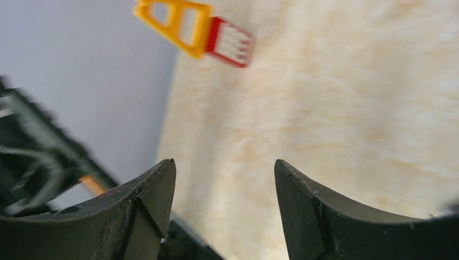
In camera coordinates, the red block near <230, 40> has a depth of 0.434 m.
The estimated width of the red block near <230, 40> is 0.069 m.
